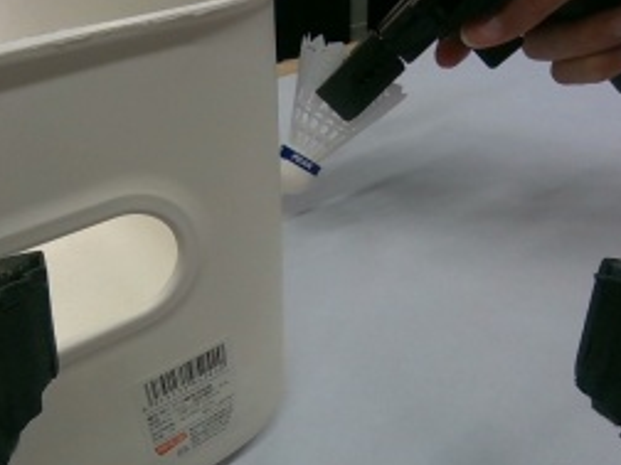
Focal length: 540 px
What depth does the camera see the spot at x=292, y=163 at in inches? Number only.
12.1
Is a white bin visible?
yes
